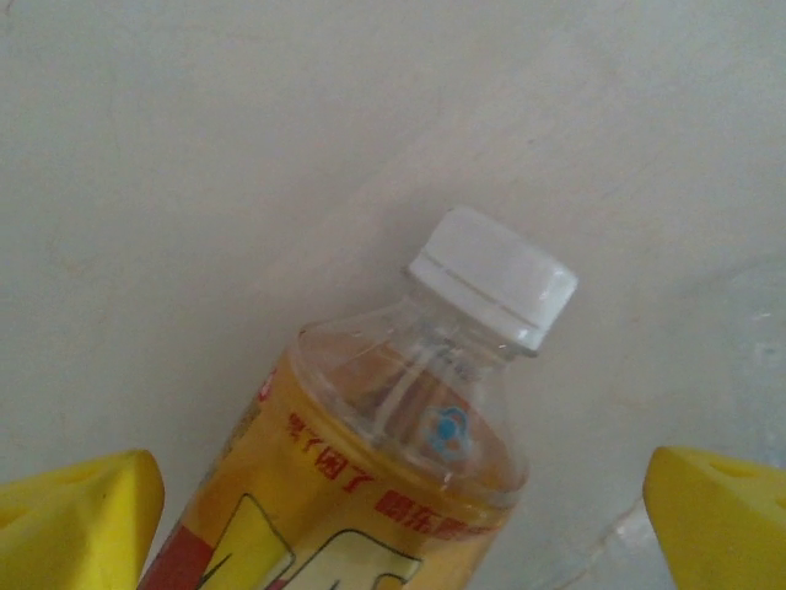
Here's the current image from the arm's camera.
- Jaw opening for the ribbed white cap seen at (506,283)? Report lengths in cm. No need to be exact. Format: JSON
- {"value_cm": 2}
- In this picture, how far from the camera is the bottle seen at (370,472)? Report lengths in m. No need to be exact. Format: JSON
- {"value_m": 0.08}
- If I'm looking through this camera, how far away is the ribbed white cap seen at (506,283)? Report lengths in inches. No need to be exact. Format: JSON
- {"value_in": 3}
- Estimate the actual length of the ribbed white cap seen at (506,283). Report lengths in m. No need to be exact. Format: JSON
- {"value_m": 0.03}
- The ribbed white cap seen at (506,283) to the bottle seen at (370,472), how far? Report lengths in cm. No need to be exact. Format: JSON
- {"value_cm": 4}
